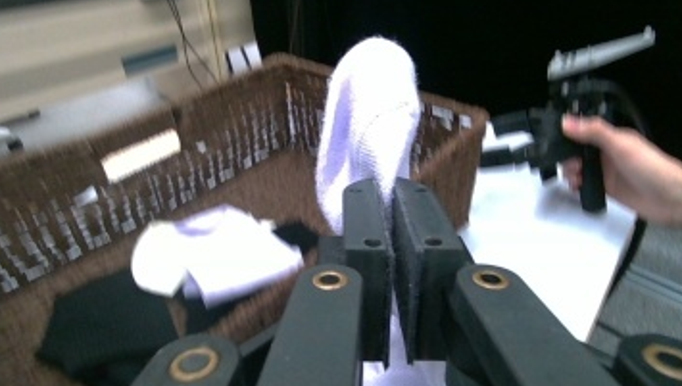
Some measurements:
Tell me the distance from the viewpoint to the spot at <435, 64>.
1390 mm
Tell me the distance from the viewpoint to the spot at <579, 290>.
358 mm
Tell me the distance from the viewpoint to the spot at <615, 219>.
432 mm
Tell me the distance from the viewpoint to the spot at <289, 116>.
523 mm
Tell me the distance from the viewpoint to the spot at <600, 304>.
347 mm
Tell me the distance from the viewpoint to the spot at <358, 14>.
1541 mm
